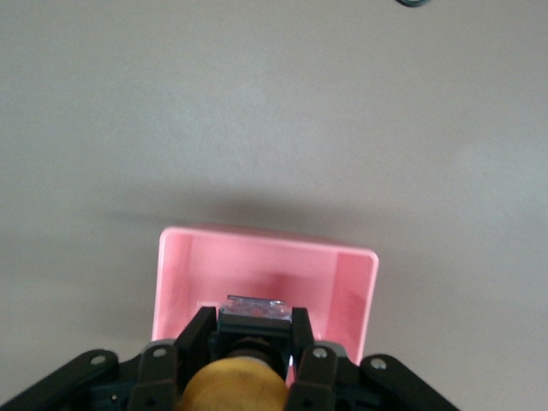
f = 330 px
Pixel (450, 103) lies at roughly 0.28 m from the camera.
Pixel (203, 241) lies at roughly 0.28 m from the camera.
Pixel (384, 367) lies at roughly 0.11 m from the camera.
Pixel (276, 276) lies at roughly 0.29 m from the camera.
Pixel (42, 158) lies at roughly 0.27 m from the camera.
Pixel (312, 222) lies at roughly 0.29 m from the camera.
